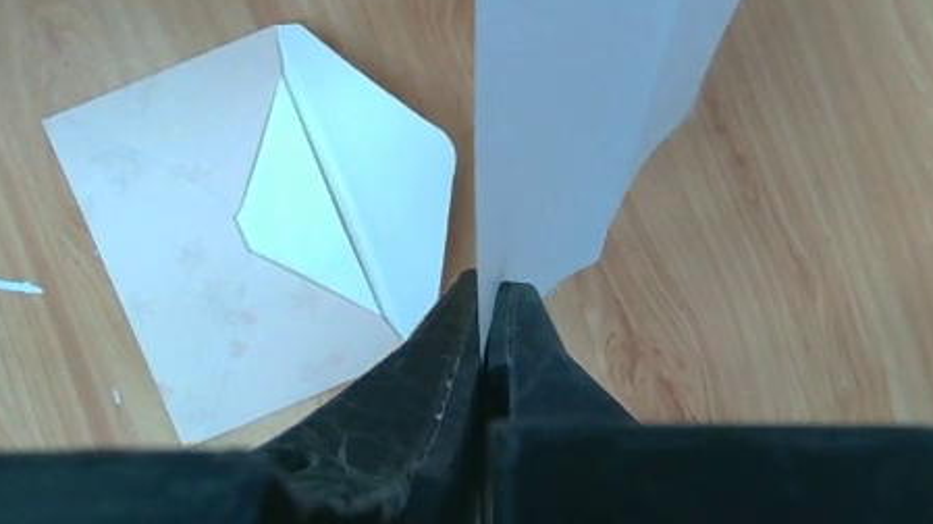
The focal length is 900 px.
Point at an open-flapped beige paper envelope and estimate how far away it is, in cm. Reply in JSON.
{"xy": [262, 175], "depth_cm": 40.3}
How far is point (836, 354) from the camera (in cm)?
41.9
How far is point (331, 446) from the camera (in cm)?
7.9
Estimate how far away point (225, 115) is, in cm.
40.1
